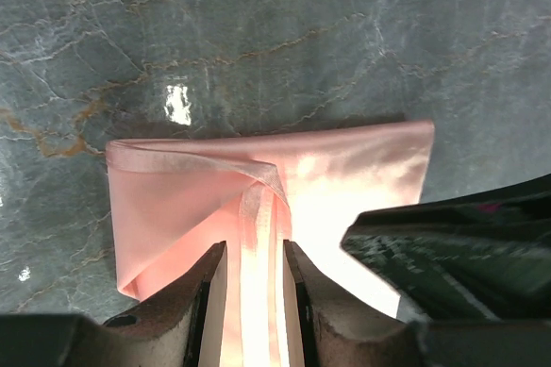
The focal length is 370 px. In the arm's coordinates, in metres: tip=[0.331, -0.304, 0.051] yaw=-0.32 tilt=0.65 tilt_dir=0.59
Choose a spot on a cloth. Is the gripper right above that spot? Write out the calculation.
Cloth: at (254, 193)
Going straight down, the gripper lands at: (223, 218)
Offset right in the image ≈ 0.014 m
Offset up in the image ≈ 0.012 m
Image right, in the arm's axes = (cos(yaw), sin(yaw)) = (cos(-0.32), sin(-0.32)) = (0.949, -0.315)
Image up, in the arm's axes = (-sin(yaw), cos(yaw)) = (0.315, 0.949)
Move = offset right * image right + offset up * image up = 0.014 * (0.949, -0.315) + 0.012 * (0.315, 0.949) = (0.017, 0.007) m
Goal = tip + move = (0.331, -0.304) + (0.017, 0.007) = (0.348, -0.297) m
Length of the move = sqrt(0.017^2 + 0.007^2) = 0.018 m
Lined up (within 0.02 m)? 0.018 < 0.02, so yes
